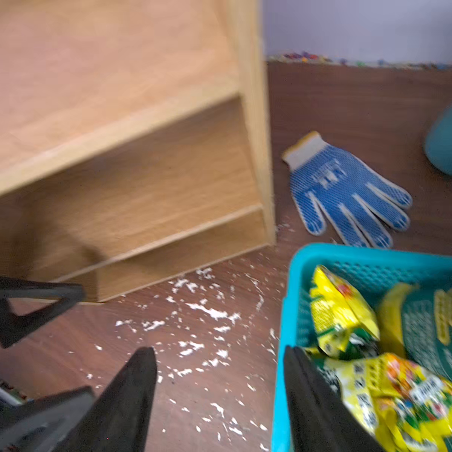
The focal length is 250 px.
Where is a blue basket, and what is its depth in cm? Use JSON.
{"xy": [373, 269], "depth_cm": 29.0}
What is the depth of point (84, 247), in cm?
28.3
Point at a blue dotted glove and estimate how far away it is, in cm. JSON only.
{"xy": [336, 185], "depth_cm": 41.4}
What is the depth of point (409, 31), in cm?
43.5
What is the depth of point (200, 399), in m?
0.36
